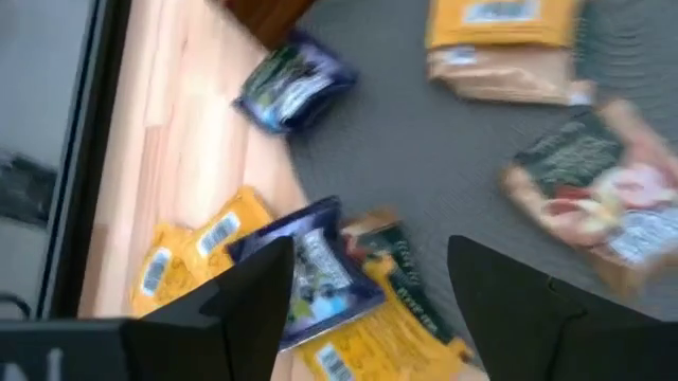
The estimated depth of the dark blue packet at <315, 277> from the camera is 6.8 in.
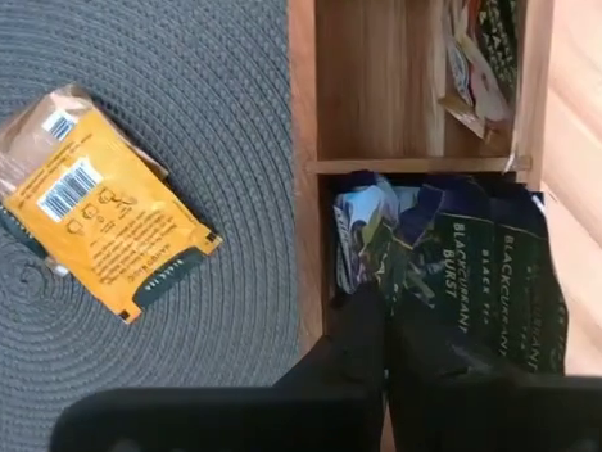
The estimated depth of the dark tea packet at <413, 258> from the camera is 4.6 in.
